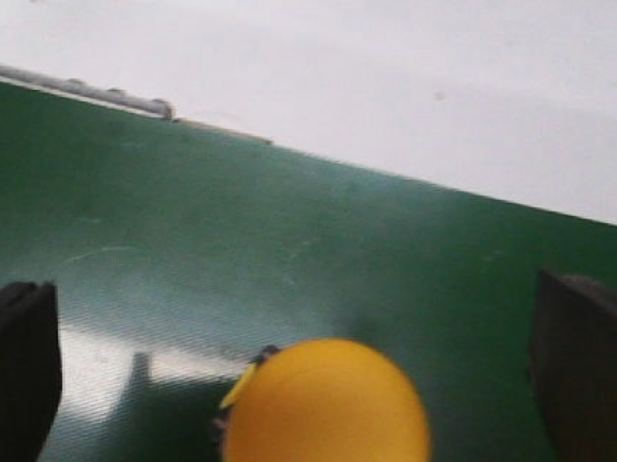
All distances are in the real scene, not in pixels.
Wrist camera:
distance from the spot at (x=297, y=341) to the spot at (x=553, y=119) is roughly 17 centimetres
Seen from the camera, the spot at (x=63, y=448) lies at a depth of 20 centimetres.
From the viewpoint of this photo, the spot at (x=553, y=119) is 31 centimetres away.
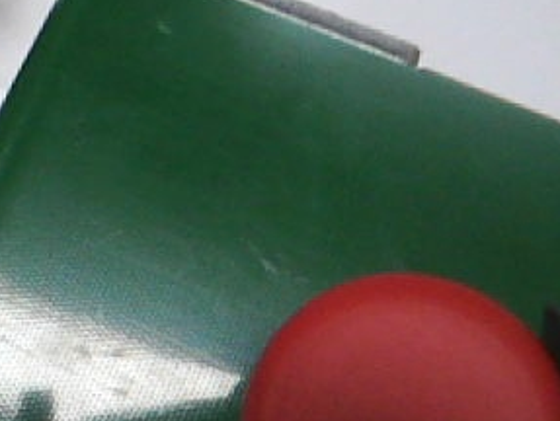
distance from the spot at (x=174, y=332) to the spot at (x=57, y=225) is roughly 3 centimetres
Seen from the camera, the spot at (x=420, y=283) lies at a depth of 11 centimetres.
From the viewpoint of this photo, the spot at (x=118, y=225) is 19 centimetres away.
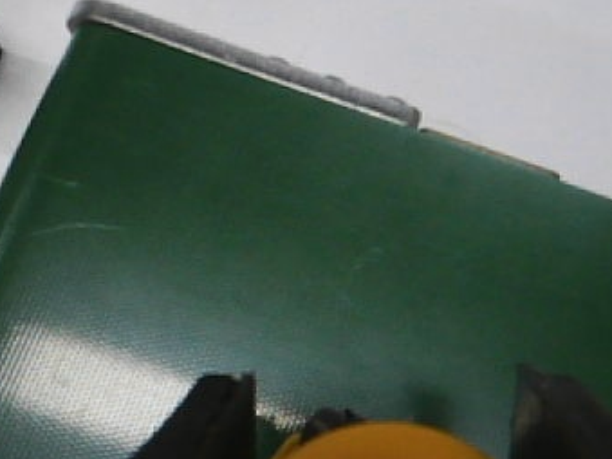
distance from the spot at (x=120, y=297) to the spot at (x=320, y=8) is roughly 13 centimetres
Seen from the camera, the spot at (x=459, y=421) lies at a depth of 17 centimetres.
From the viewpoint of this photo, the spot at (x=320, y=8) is 27 centimetres away.
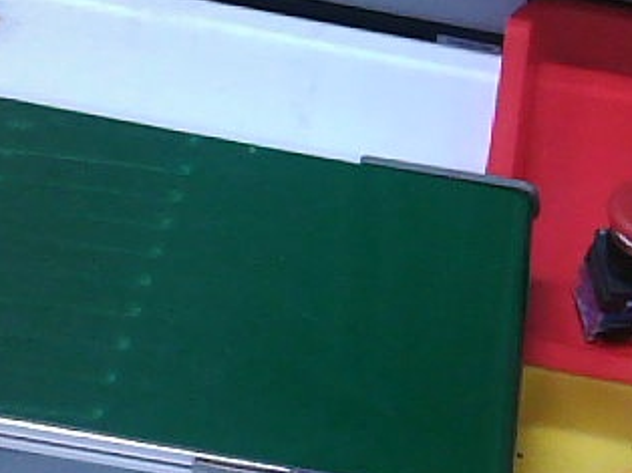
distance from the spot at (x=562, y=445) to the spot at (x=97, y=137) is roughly 24 centimetres
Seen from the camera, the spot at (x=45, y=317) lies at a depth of 37 centimetres.
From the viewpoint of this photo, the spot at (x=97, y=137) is 43 centimetres away.
